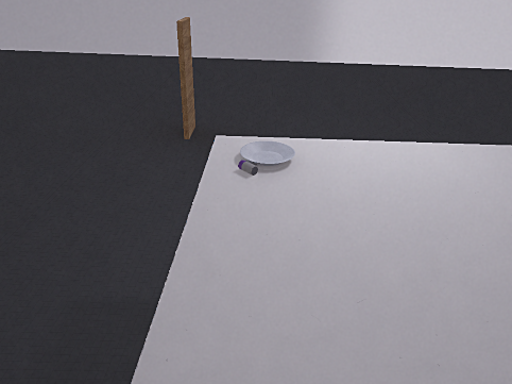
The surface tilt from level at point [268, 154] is 2°.
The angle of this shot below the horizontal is 30°.
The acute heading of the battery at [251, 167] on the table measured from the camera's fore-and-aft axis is 45°.
